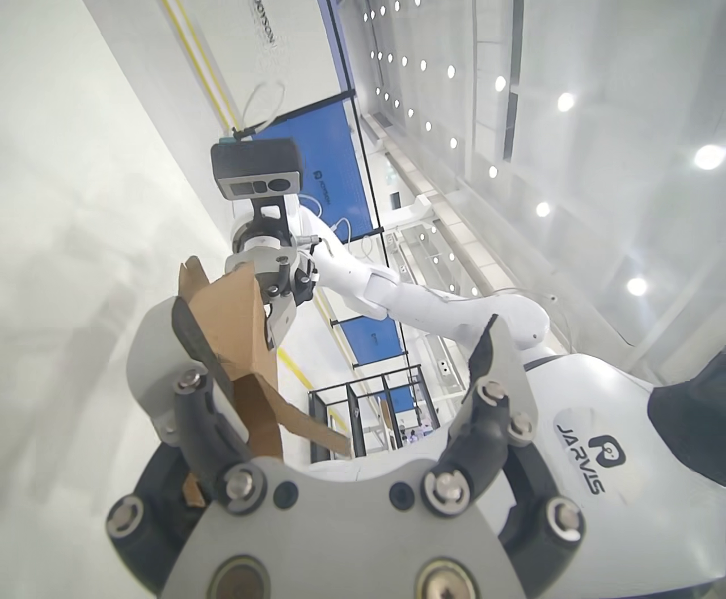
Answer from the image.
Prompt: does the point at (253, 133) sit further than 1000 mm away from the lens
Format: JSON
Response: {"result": true}

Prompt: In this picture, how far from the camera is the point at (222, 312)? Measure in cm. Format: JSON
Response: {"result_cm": 18.1}

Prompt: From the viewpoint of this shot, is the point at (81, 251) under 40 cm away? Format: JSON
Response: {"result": true}

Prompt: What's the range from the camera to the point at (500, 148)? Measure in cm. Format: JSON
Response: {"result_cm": 445.2}

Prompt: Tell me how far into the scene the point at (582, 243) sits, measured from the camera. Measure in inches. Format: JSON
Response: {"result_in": 149.4}

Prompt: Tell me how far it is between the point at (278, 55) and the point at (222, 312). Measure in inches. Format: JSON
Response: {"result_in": 111.0}

